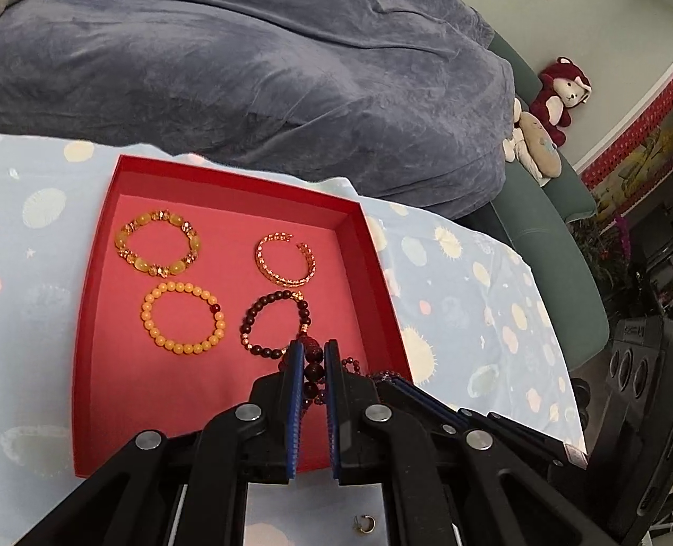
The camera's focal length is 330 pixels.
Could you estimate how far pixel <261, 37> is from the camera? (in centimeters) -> Roughly 67.2 cm.
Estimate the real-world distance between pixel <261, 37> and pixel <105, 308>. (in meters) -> Roughly 0.800 m.
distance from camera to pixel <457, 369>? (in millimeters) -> Roughly 359 mm.
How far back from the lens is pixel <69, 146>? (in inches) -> Roughly 9.1 in.
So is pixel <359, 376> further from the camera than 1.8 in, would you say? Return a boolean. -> True
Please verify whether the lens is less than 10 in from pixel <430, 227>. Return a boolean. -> False
